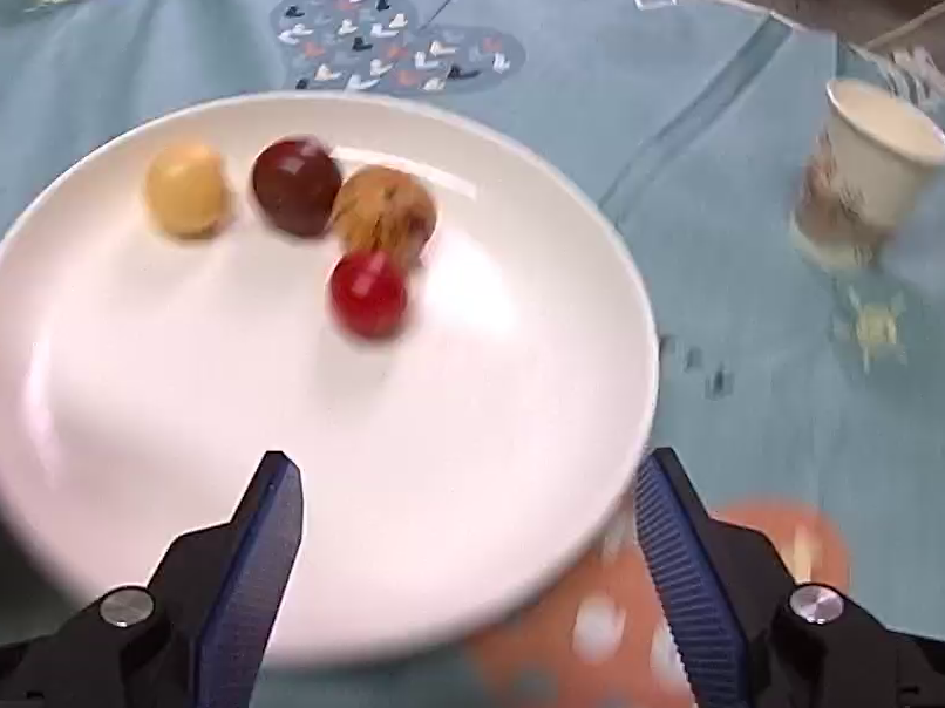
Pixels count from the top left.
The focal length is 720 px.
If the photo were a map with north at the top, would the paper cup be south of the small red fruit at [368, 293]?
no

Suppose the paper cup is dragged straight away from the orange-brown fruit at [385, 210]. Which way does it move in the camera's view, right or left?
right

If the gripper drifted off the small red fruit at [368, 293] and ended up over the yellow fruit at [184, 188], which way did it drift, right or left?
left

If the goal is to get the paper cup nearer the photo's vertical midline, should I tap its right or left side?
right

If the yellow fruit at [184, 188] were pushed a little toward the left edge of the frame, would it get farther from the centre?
yes

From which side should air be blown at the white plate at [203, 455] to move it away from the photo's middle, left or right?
right

